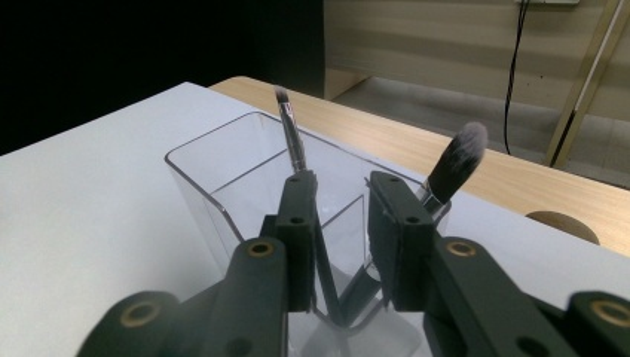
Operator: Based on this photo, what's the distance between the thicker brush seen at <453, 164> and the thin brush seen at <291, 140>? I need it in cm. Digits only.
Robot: 5.2
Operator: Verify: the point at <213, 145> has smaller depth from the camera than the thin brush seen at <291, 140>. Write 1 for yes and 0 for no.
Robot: 0
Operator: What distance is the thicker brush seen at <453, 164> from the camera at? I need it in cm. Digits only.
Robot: 10.1
